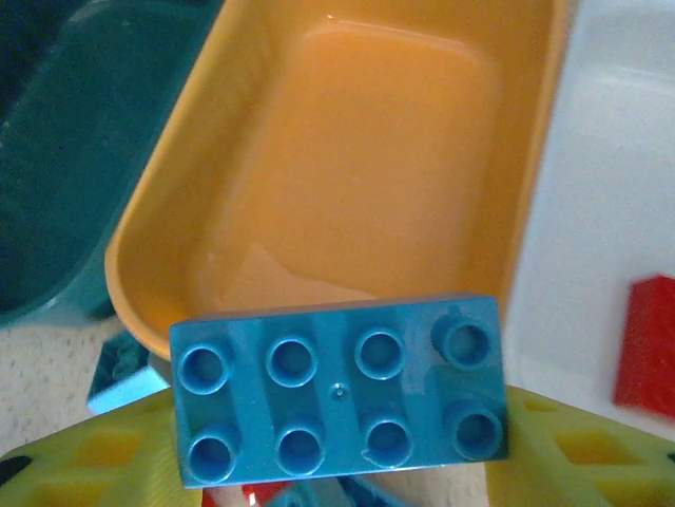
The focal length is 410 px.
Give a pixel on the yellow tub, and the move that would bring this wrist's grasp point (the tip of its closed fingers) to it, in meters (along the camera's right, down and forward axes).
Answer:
(159, 254), offset (-0.085, -0.036, 0.100)

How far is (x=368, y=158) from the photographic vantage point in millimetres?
243

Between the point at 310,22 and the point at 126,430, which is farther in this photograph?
the point at 310,22

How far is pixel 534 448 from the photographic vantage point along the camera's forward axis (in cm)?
6.4

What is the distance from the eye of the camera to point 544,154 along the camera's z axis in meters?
0.167

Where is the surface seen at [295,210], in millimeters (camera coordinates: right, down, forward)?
(-25, -27, 236)

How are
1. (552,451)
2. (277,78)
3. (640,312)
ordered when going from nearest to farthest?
(552,451) → (640,312) → (277,78)

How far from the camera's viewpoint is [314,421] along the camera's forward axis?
7.0 centimetres

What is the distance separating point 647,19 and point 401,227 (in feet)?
0.528

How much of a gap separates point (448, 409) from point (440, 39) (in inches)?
9.89

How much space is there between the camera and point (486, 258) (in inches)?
7.44

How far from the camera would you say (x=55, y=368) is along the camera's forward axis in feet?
0.726

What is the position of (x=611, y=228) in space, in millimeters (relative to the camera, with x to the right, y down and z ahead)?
(148, -16, 222)

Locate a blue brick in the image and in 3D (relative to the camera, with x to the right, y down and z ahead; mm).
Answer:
(338, 391), at (0, 23, 71)

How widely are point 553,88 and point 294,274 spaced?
0.494ft

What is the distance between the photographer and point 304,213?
0.235 meters

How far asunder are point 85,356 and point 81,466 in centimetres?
19.0

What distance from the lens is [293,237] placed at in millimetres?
231
